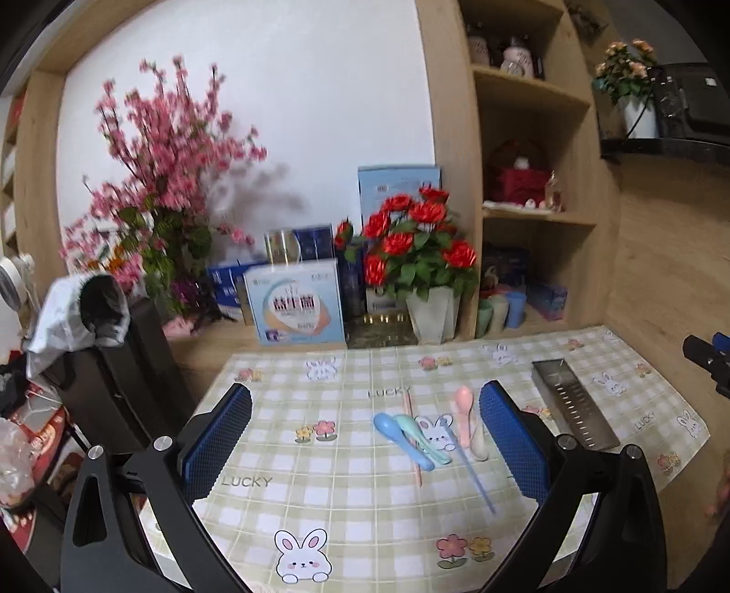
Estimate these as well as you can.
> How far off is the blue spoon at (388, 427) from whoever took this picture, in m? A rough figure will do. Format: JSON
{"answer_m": 0.47}
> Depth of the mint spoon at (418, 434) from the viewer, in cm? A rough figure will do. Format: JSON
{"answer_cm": 46}
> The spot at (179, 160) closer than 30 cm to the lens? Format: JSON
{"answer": false}
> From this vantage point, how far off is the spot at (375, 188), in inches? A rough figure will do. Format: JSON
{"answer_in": 34}
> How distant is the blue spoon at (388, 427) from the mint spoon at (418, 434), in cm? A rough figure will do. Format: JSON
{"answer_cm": 6}
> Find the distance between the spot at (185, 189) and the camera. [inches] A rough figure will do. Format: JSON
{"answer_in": 21}
